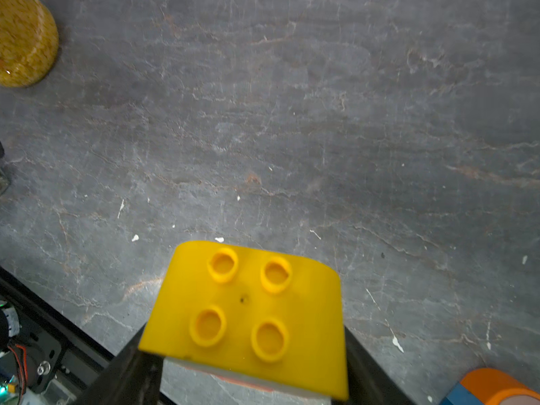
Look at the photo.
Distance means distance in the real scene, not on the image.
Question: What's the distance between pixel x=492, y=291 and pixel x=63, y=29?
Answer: around 652 millimetres

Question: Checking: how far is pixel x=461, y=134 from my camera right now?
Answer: around 279 millimetres

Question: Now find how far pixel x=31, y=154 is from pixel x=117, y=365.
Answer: around 411 millimetres

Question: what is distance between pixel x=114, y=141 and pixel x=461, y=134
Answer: around 431 millimetres

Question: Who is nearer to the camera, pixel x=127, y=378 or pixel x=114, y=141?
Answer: pixel x=127, y=378

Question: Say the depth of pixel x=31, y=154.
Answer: around 302 millimetres

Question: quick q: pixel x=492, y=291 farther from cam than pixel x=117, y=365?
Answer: yes

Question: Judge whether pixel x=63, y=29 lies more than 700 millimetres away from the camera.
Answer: no

